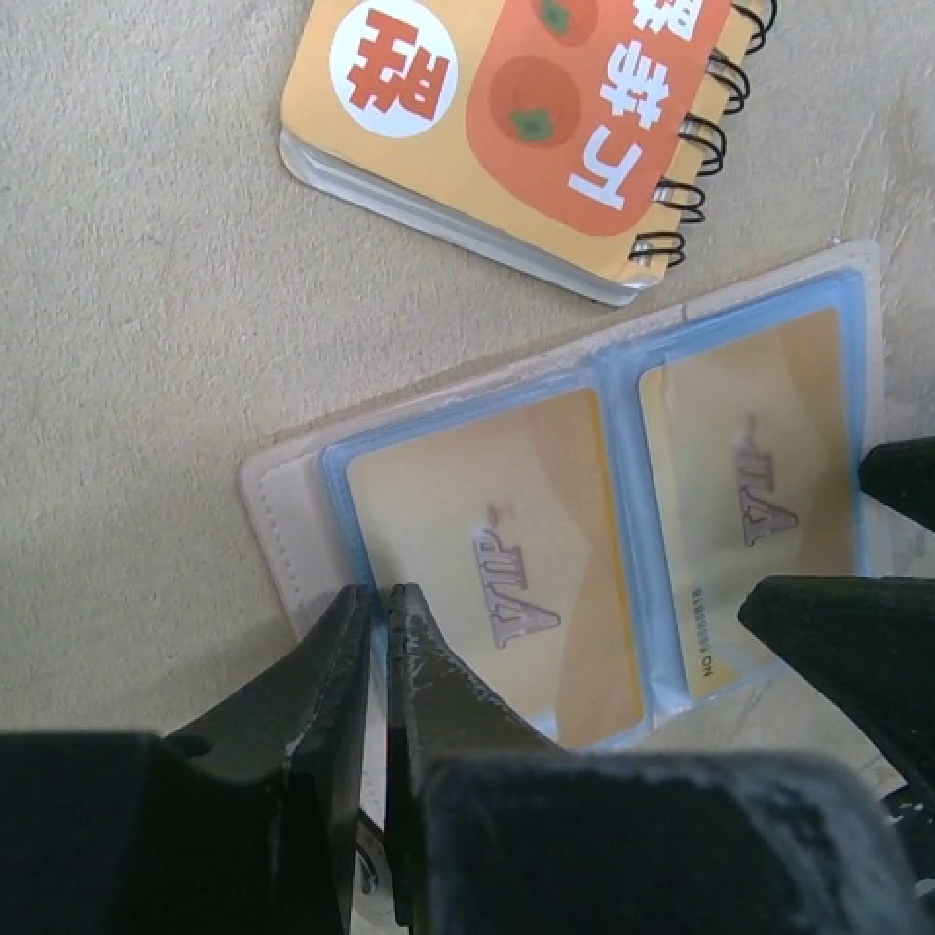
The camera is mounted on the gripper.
Looking down the gripper's axis, the fingertips are behind the orange-gold card at <532, 115> by 5.8 cm.
In the photo, the orange-gold card at <532, 115> is found to the right of the gripper.
